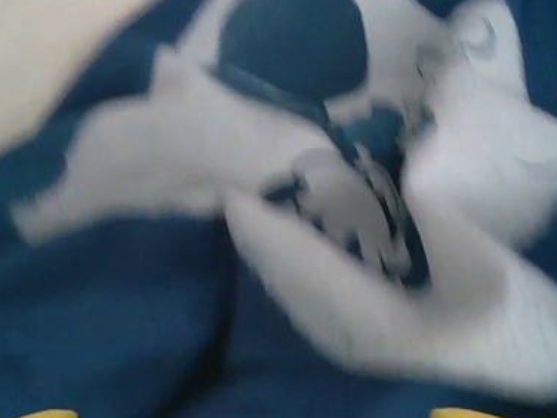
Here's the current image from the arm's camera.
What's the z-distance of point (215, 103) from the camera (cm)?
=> 19.5
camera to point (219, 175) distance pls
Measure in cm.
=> 18.6
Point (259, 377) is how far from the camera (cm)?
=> 17.1
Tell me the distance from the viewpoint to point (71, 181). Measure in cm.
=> 18.4
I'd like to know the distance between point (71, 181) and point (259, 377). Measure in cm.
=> 8.5
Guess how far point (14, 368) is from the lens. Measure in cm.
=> 16.7
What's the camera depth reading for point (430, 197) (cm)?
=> 16.9
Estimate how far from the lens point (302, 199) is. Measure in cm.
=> 18.8
